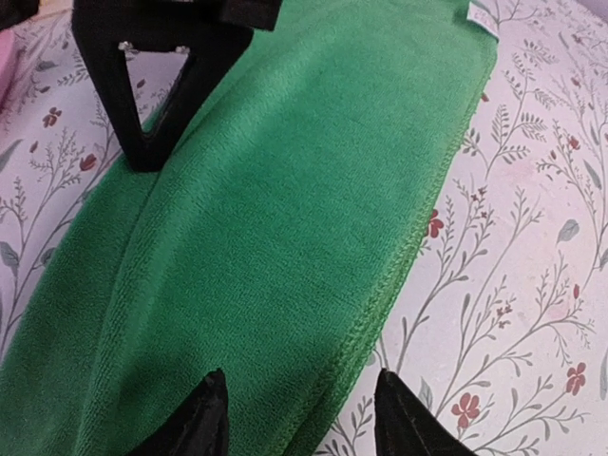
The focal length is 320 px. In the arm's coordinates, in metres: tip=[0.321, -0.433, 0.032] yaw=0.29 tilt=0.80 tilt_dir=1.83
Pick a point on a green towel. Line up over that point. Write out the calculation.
Green towel: pixel (254, 260)
Going straight down, the gripper lands at: (300, 379)
Error right in the picture ≈ -0.019 m
Error up in the picture ≈ 0.047 m
Picture right, in the arm's axes = (cos(yaw), sin(yaw)) = (cos(0.29), sin(0.29)) = (0.958, 0.286)
Picture up, in the arm's axes = (-sin(yaw), cos(yaw)) = (-0.286, 0.958)
Move = error right × picture right + error up × picture up = -0.019 × (0.958, 0.286) + 0.047 × (-0.286, 0.958) = (-0.032, 0.040) m
New position = tip + move = (0.321, -0.433) + (-0.032, 0.040) = (0.289, -0.393) m
Distance to move = √((-0.032)² + 0.040²) = 0.051 m
Already lined up (within 0.02 m)? 0.051 ≥ 0.02, so no
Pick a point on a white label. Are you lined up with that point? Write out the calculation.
White label: pixel (480, 16)
Going straight down, the gripper lands at: (300, 379)
Error right in the picture ≈ 0.130 m
Error up in the picture ≈ 0.218 m
Picture right, in the arm's axes = (cos(yaw), sin(yaw)) = (cos(0.29), sin(0.29)) = (0.958, 0.286)
Picture up, in the arm's axes = (-sin(yaw), cos(yaw)) = (-0.286, 0.958)
Move = error right × picture right + error up × picture up = 0.130 × (0.958, 0.286) + 0.218 × (-0.286, 0.958) = (0.062, 0.246) m
New position = tip + move = (0.321, -0.433) + (0.062, 0.246) = (0.383, -0.187) m
Distance to move = √(0.062² + 0.246²) = 0.254 m
Lined up (within 0.02 m)? 0.254 ≥ 0.02, so no
